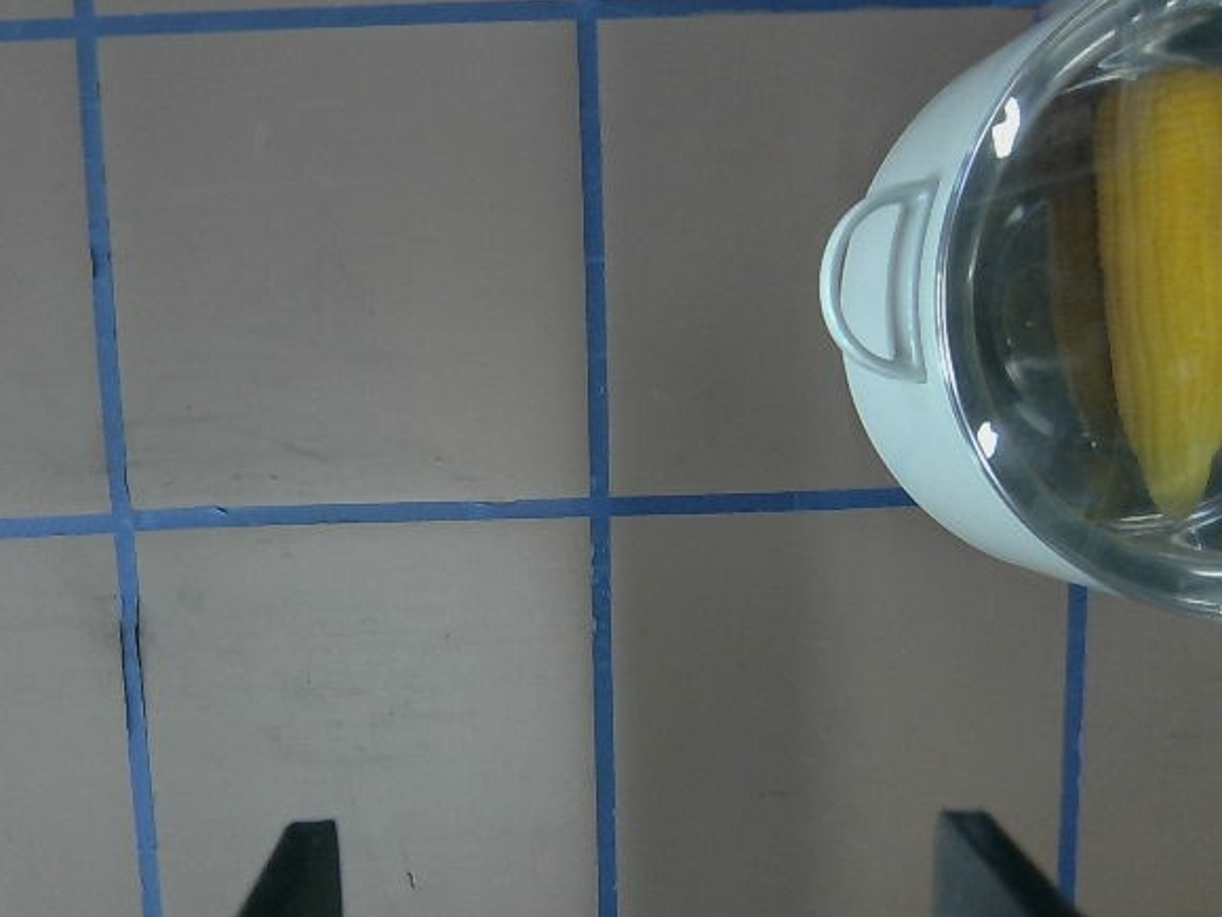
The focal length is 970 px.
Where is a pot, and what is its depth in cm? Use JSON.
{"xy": [953, 251], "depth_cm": 34.9}
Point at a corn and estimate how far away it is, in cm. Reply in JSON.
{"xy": [1159, 125], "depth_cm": 37.9}
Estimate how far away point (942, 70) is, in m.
0.46
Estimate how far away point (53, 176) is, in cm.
47.2
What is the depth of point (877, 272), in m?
0.40
